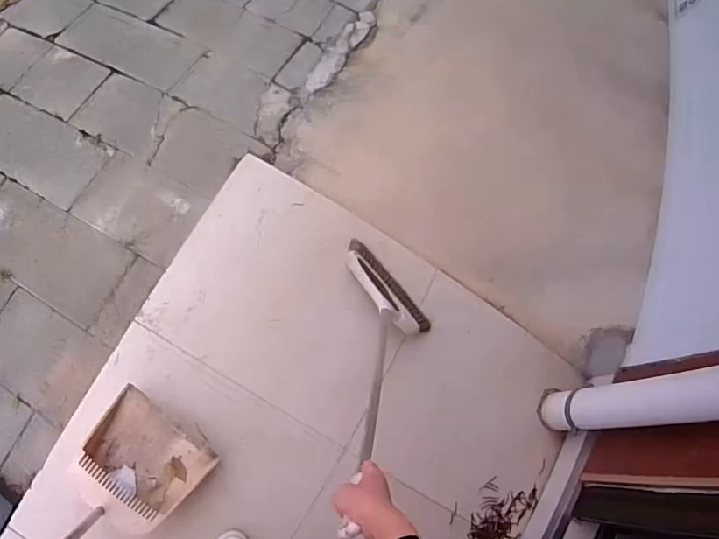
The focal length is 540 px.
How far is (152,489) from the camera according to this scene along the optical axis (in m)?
1.028

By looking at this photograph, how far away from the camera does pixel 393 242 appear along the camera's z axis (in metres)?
1.435

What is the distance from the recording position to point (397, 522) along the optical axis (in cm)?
55.0

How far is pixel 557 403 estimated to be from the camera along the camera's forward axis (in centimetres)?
139.7

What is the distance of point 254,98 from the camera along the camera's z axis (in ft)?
5.283

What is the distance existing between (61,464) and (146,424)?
21.2 cm

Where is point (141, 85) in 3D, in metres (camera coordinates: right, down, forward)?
(-0.639, -0.588, 1.511)

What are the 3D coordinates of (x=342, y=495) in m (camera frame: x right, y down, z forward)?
(-0.011, 0.267, 0.608)

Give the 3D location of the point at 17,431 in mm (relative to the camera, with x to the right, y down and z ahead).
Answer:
(-833, 398, 1102)

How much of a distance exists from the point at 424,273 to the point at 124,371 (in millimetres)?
799

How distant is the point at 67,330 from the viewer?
120.7 cm

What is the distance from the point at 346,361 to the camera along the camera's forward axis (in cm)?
127.0

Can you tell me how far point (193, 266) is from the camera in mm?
1266

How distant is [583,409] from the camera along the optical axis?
1.356m
